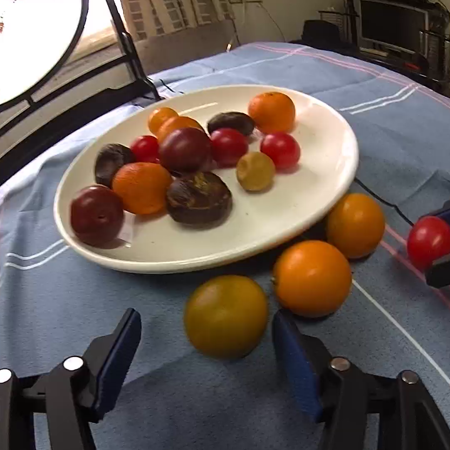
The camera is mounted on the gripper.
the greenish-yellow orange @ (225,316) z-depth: 102mm.
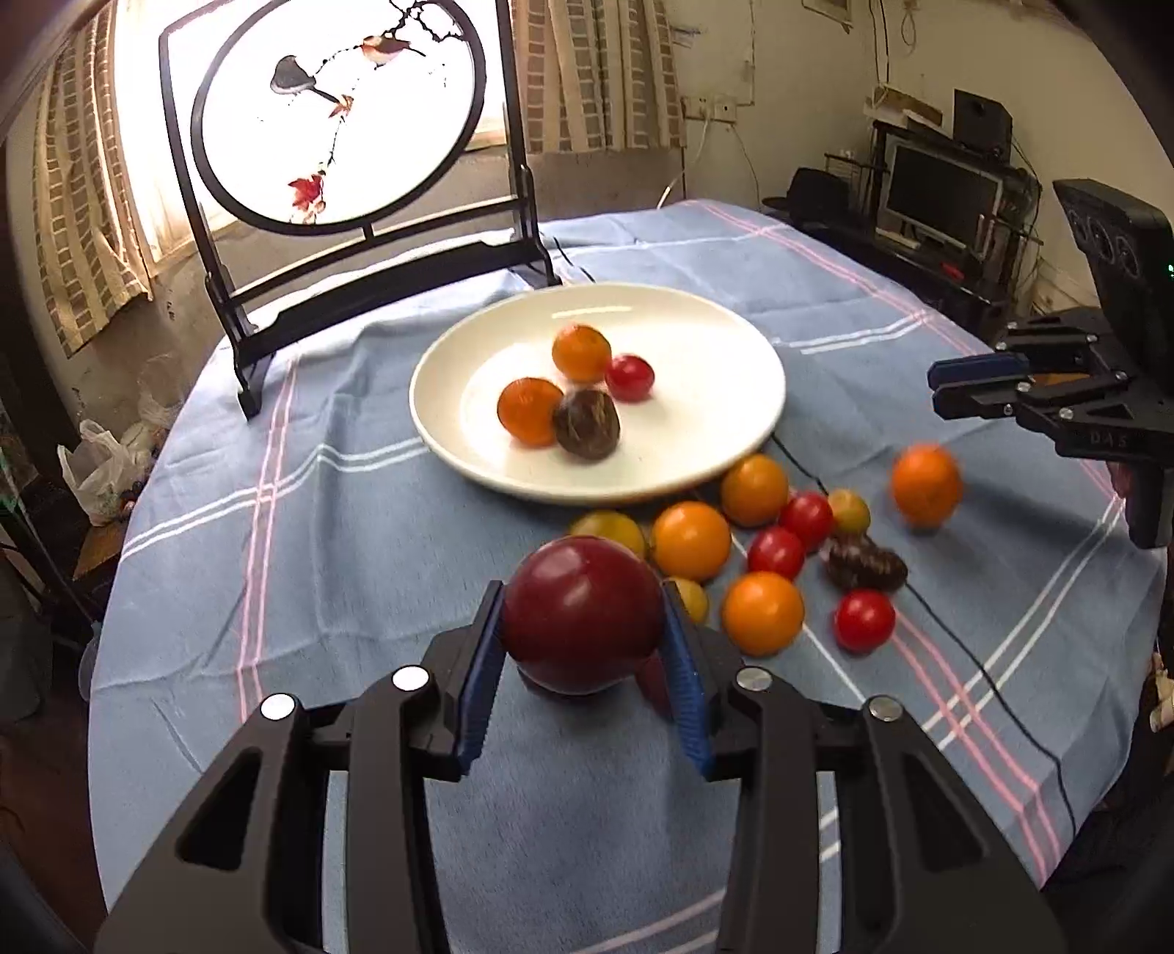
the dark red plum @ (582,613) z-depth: 96mm.
